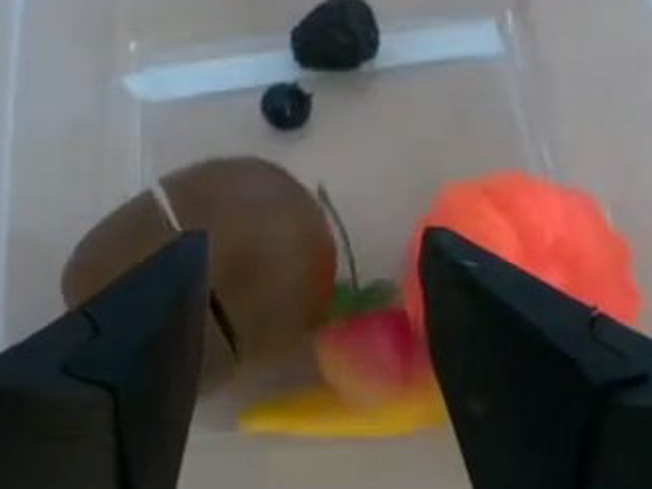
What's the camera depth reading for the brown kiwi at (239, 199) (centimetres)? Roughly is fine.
Close to 14 cm.

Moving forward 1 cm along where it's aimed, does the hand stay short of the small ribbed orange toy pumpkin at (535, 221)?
Yes.

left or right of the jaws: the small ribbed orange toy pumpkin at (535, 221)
That's right.

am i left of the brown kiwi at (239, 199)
No.

